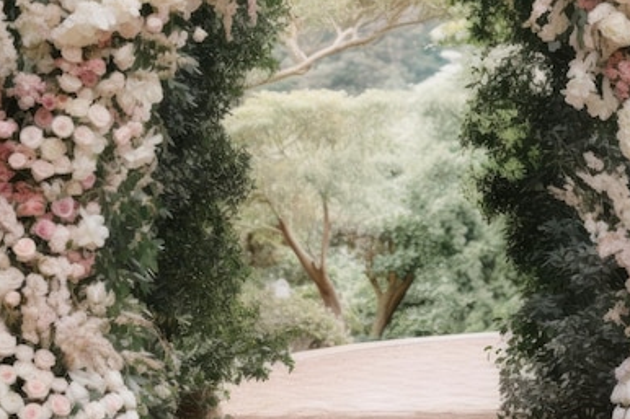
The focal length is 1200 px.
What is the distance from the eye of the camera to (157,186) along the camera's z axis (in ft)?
18.0

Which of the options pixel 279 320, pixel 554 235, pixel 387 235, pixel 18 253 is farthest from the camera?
pixel 387 235

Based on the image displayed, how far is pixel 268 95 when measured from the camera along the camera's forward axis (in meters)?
14.0

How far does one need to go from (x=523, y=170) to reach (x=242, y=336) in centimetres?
196

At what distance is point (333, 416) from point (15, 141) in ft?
13.1

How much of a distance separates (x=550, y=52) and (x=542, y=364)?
1.78m

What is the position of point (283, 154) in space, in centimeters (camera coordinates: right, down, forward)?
(-37, -66, 1417)

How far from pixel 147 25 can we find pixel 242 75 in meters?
2.41

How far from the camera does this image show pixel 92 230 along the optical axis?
4874 millimetres

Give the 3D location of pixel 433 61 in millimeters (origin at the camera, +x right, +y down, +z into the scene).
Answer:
(2535, -3183, 25537)

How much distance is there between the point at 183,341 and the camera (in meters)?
6.97

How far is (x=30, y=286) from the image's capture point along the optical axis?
15.9ft

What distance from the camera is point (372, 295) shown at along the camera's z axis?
17274 millimetres

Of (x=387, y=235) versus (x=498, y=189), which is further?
(x=387, y=235)

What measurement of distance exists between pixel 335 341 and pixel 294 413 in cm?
521

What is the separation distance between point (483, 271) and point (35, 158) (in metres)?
11.2

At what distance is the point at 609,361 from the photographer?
6025mm

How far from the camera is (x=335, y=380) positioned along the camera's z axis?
35.3ft

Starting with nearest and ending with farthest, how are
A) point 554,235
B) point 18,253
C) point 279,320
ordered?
point 18,253 → point 554,235 → point 279,320

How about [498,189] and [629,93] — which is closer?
[629,93]

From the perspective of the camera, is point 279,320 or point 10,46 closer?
point 10,46

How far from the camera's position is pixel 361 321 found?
16.9m

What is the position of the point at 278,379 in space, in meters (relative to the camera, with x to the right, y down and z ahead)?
(-0.34, 1.57, 11.19)
